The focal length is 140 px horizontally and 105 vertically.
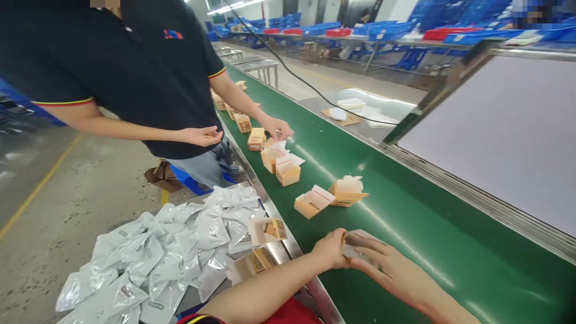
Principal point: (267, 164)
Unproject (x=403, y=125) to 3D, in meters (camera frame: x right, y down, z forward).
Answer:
(0.578, -0.219, 0.606)

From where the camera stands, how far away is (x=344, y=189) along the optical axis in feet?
1.47

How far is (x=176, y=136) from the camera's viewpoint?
0.45 meters

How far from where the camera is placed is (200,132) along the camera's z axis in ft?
1.50

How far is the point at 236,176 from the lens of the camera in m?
1.60

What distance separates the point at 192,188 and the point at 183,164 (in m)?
0.53

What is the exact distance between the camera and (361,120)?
0.89 meters

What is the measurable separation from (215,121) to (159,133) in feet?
0.64

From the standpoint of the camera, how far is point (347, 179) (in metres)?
0.44

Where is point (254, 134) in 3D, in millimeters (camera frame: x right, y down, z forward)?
(-75, -214, 770)

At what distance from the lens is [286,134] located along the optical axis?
49.7 centimetres

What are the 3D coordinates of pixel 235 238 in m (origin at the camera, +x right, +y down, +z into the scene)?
(-0.104, 0.313, 0.449)

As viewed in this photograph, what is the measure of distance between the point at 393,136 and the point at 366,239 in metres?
0.63

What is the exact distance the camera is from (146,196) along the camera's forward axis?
1.62 meters

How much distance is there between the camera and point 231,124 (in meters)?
1.03
